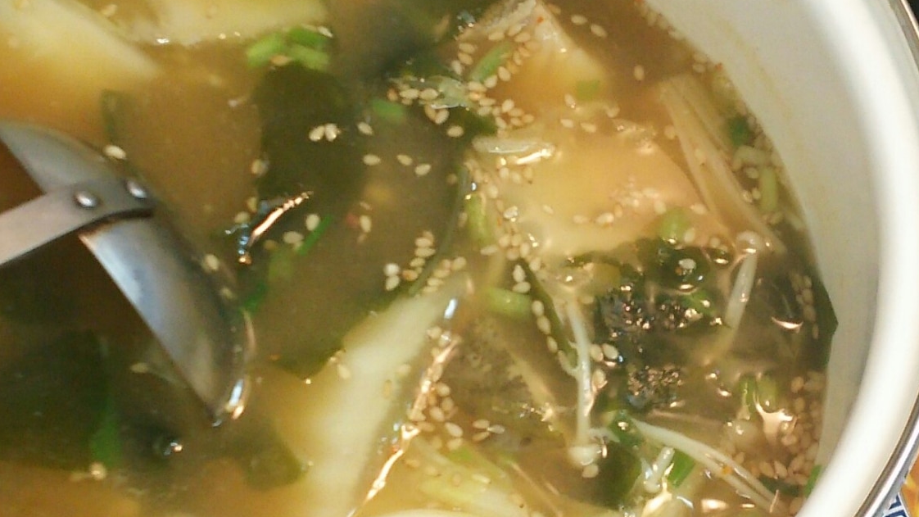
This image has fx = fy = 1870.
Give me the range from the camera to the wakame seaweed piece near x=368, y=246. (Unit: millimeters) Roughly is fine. 342 millimeters.
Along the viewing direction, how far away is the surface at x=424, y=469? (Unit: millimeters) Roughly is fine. Estimated at 323 millimeters.
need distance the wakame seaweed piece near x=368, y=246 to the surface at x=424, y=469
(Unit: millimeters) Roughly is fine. 45 millimeters
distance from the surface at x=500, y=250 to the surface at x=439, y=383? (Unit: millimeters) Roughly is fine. It's about 29 millimeters.
